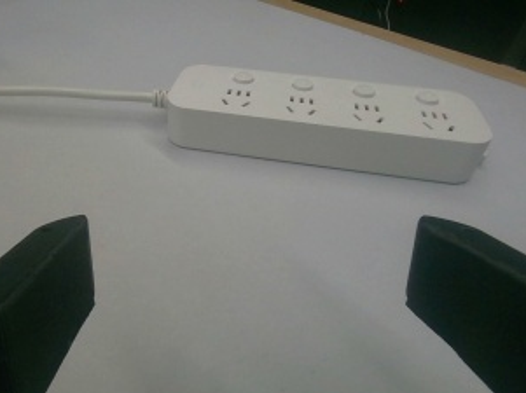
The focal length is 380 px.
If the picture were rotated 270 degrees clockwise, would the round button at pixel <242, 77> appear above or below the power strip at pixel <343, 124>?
below

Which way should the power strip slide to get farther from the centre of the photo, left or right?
right

